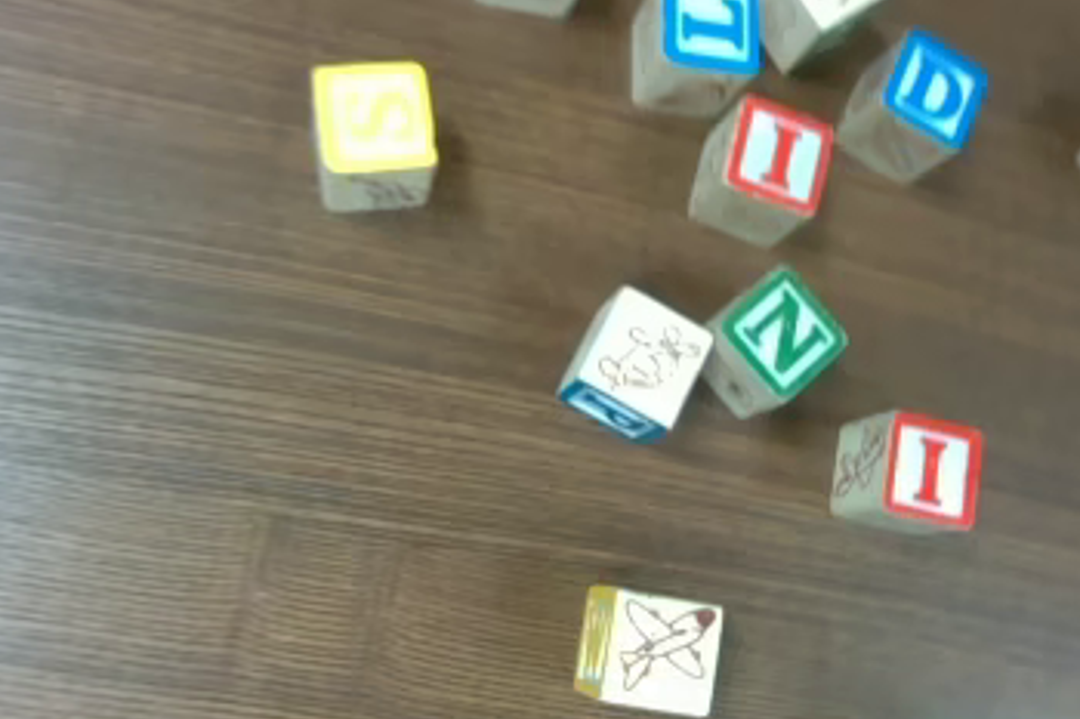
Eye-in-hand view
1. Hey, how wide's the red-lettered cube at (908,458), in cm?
~4.1cm
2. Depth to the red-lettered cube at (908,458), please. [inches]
~11.4in
